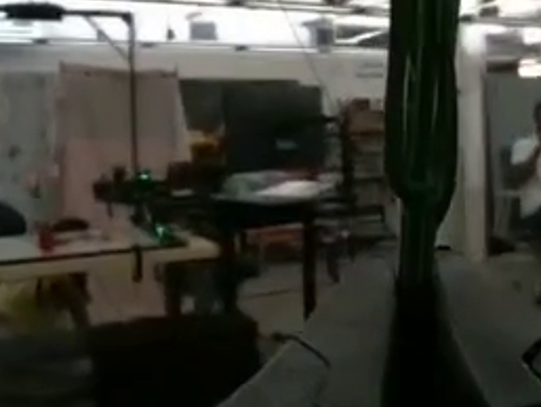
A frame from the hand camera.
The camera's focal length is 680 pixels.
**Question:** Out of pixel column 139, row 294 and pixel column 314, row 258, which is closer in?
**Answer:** pixel column 139, row 294

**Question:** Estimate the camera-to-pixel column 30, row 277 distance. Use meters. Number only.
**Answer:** 2.74

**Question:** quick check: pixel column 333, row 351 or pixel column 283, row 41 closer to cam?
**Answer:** pixel column 333, row 351

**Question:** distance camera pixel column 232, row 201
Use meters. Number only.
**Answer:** 3.29

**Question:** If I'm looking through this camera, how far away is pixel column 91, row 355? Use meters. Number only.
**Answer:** 2.68

